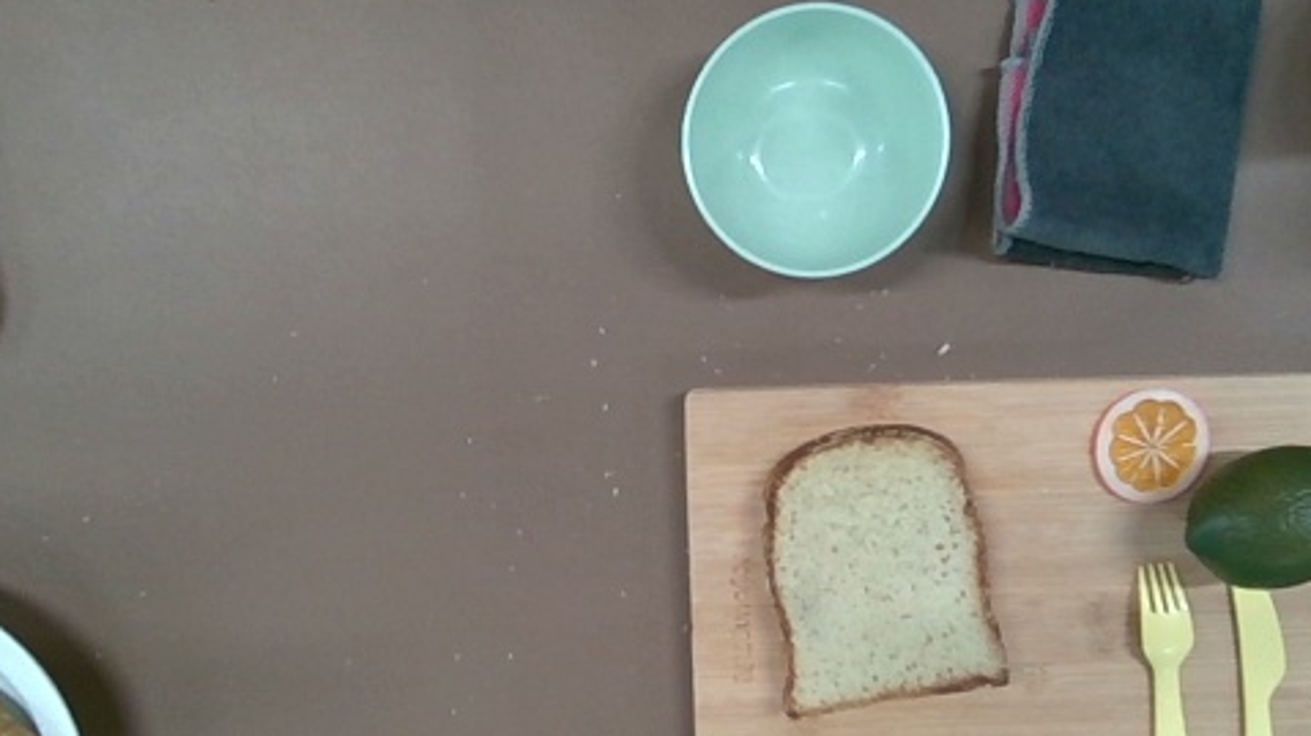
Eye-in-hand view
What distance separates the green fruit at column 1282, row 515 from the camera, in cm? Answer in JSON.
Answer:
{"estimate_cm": 47.7}
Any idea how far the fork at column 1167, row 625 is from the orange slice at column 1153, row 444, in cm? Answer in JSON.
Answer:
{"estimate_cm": 9.3}
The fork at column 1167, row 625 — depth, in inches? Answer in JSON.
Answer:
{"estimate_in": 21.1}
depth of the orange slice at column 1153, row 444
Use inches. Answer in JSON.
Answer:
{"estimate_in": 20.7}
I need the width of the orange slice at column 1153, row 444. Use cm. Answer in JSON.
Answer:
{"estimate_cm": 5.5}
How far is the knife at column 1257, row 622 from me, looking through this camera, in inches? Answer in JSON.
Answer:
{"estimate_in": 21.3}
